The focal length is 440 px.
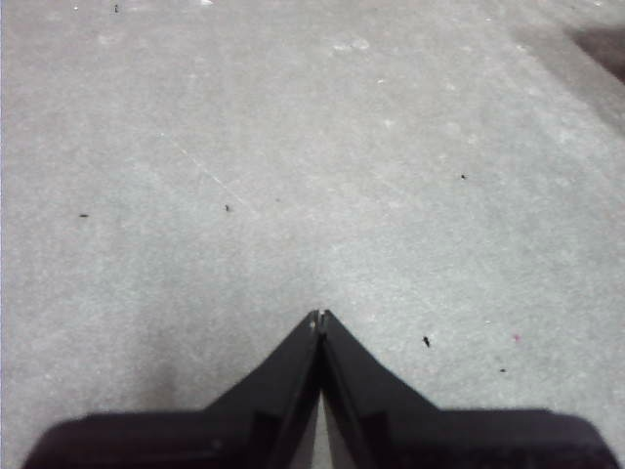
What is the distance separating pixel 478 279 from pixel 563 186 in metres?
0.11

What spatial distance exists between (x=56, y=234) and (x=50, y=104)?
4.56 inches

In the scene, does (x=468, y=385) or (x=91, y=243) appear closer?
(x=468, y=385)

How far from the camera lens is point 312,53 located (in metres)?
0.36

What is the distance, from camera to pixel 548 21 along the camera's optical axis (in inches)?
17.58

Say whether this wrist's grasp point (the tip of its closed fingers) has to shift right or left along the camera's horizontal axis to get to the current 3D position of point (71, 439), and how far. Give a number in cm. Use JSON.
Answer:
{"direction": "left", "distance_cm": 3.0}

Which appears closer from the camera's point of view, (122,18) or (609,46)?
(122,18)

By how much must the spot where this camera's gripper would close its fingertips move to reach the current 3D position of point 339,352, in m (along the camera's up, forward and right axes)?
(0.000, -0.031, 0.005)

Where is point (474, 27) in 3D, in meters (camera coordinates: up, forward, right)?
(0.196, 0.420, 0.145)

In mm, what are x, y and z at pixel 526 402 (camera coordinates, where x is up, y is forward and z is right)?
(-69, 185, 86)

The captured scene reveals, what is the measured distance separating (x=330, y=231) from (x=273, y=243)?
1.24 inches

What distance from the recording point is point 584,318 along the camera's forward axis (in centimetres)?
21.5

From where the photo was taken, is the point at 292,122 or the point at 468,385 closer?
the point at 468,385

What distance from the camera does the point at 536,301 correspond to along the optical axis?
8.64 inches

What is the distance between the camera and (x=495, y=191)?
0.27 metres

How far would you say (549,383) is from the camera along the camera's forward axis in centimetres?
19.2

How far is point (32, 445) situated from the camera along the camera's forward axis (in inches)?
6.20

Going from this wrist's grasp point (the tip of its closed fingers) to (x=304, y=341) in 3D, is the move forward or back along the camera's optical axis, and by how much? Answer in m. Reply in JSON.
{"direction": "back", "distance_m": 0.026}

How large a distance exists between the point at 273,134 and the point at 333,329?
0.650ft

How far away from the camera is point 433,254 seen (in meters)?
0.23

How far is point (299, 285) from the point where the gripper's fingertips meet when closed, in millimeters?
80

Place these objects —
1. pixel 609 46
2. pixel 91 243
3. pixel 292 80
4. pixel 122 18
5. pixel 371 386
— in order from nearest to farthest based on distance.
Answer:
pixel 371 386
pixel 91 243
pixel 292 80
pixel 122 18
pixel 609 46

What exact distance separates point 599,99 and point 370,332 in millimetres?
294

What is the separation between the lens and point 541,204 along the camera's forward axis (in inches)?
10.50

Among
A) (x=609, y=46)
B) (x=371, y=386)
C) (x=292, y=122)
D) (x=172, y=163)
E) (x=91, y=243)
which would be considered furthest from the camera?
(x=609, y=46)

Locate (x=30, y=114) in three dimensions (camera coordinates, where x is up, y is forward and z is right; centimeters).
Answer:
(7.5, 27.7, -18.0)
